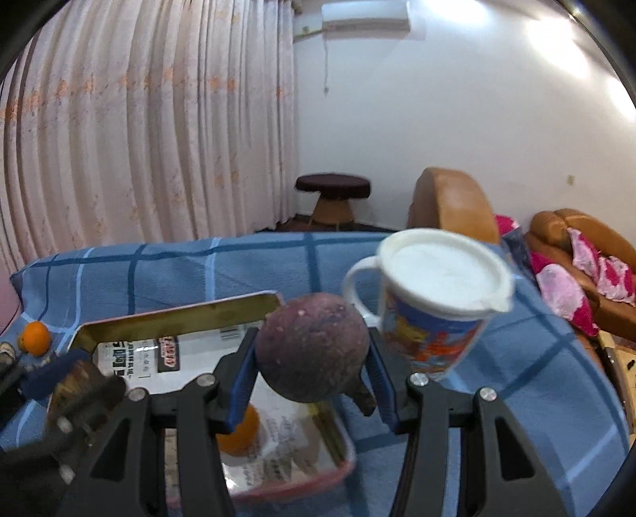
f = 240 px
From the image, the width of the dark brown fruit is estimated at 5 centimeters.
Between the orange @ (x=235, y=444) and the dark brown fruit, the one closer to the camera is the dark brown fruit.
Going straight from the dark stool @ (x=336, y=189) to the orange @ (x=235, y=444) covers 183 centimeters.
